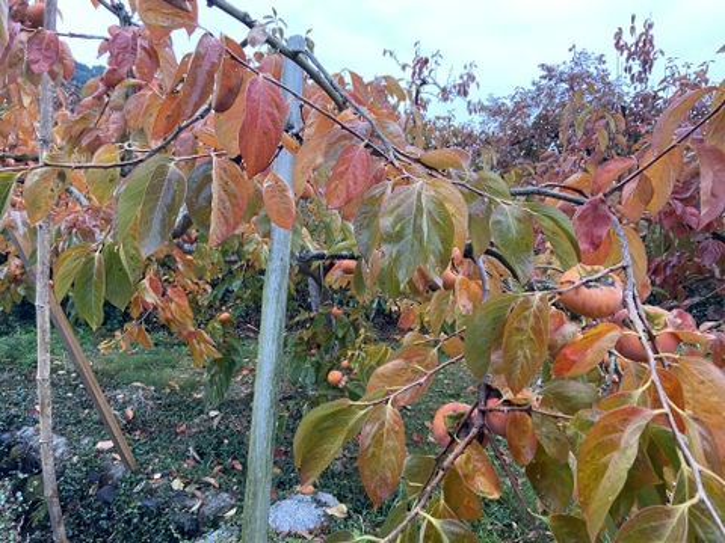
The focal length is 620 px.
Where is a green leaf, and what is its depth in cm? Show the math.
Location: (416, 231)
Endpoints: (408, 186), (431, 273)
Span in the image = √((431 - 408)² + (273 - 186)²) = 90 px
True span ≈ 12.9 cm
Distance = focal length × true span / span in the image = 620 × 12.9 / 90 = 88.9 cm
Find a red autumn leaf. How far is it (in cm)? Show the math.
Location: (262, 124)
Endpoints: (254, 175), (266, 79)
Span in the image = √((266 - 254)² + (175 - 79)²) = 97 px
True span ≈ 13.9 cm
Distance = focal length × true span / span in the image = 620 × 13.9 / 97 = 88.8 cm
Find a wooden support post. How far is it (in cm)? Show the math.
Location: (77, 356)
Endpoints: (8, 227), (135, 468)
Span in the image = √((135 - 8)² + (468 - 227)²) = 272 px
True span ≈ 113.7 cm
Distance = focal length × true span / span in the image = 620 × 113.7 / 272 = 259.2 cm
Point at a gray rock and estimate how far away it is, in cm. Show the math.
Location: (301, 512)
Endpoints: (269, 521), (337, 501)
Span in the image = √((337 - 269)² + (521 - 501)²) = 71 px
True span ≈ 29.5 cm
Distance = focal length × true span / span in the image = 620 × 29.5 / 71 = 257.6 cm
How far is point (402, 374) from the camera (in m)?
1.02
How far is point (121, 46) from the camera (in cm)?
129.4
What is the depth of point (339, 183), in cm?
94.6
